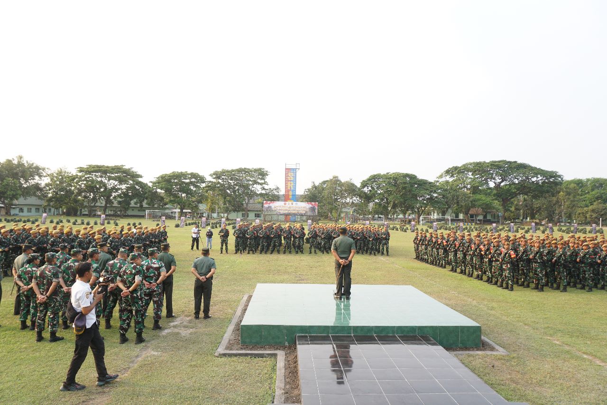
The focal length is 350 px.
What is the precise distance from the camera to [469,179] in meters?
59.8

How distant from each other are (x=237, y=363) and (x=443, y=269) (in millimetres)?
12006

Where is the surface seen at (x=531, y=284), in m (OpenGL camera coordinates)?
(8.02, -2.87, -12.16)

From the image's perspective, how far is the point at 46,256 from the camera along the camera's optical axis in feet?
19.2

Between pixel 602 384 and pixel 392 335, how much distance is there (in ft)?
9.09

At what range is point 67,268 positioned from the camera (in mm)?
6336

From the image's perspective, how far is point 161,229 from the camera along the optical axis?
17453 mm

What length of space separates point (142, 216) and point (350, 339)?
66234 mm

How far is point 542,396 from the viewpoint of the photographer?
13.9 feet

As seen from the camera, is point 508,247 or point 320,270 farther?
point 320,270

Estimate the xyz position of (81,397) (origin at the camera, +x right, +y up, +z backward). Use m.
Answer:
(-2.64, -2.31, -4.10)

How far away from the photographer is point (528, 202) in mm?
62000

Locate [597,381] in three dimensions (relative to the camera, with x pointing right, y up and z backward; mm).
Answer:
(3979, -2422, -4676)

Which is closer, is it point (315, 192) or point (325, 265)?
point (325, 265)

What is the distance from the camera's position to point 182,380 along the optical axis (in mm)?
4551

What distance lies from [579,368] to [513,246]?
6.89m

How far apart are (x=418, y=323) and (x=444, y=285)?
5929mm

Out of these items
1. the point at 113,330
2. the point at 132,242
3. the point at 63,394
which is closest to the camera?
the point at 63,394

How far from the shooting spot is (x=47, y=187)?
185 feet

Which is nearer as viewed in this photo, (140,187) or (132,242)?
(132,242)

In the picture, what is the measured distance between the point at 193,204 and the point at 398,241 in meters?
39.5

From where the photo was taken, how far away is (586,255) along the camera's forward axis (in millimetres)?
11195

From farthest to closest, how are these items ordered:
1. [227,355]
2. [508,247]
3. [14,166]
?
[14,166] > [508,247] > [227,355]
